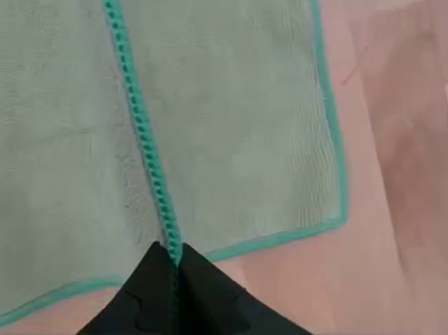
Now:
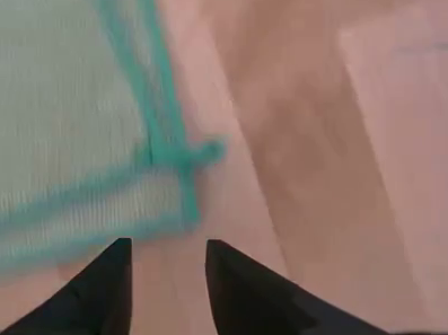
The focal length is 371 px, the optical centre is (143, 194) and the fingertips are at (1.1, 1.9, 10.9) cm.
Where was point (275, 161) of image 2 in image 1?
[398, 180]
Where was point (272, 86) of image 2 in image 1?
[399, 121]
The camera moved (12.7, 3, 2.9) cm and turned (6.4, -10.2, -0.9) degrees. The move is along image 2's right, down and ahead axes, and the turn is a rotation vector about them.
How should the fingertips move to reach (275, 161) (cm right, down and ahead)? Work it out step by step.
In image 1: (398, 180)
Lens distortion: small
With the camera's turn undone = (398, 180) rotated by (-6.4, 10.2, 0.9) degrees = (511, 228)
Shift in x = 511 − 275 = 236 px
Pixels from centre = 511 − 143 = 368 px
Depth = (focal length × move right − pixels from centre × move ahead) / shift = (371 × 12.7 − 368 × 2.9) / 236 = (4711.7 − 1067.2) / 236 = 3644.5 / 236 = 15.4 cm
Right of the camera = (x − centre x) × depth / focal length = (275 − 143) × 15.4 / 371 = 5.5 cm
Down from the camera = (y − centre y) × depth / focal length = (161 − 194) × 15.4 / 371 = -1.4 cm
Offset = (right, down, depth) − fingertips = (5.5, -1.4, 15.4) − (1.1, 1.9, 10.9) = (4.4, -3.3, 4.5) cm
Between the fingers? no
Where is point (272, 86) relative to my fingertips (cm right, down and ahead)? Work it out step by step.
In image 1: (399, 121)
Lens distortion: small
With the camera's turn undone = (399, 121) rotated by (-6.4, 10.2, 0.9) degrees = (507, 160)
Shift in x = 507 − 272 = 235 px
Pixels from centre = 507 − 143 = 364 px
Depth = (focal length × move right − pixels from centre × move ahead) / shift = (371 × 12.7 − 364 × 2.9) / 235 = (4711.7 − 1055.6) / 235 = 3656.1 / 235 = 15.6 cm
Right of the camera = (x − centre x) × depth / focal length = (272 − 143) × 15.6 / 371 = 5.4 cm
Down from the camera = (y − centre y) × depth / focal length = (86 − 194) × 15.6 / 371 = -4.5 cm
Offset = (right, down, depth) − fingertips = (5.4, -4.5, 15.6) − (1.1, 1.9, 10.9) = (4.3, -6.4, 4.7) cm
Between the fingers? no
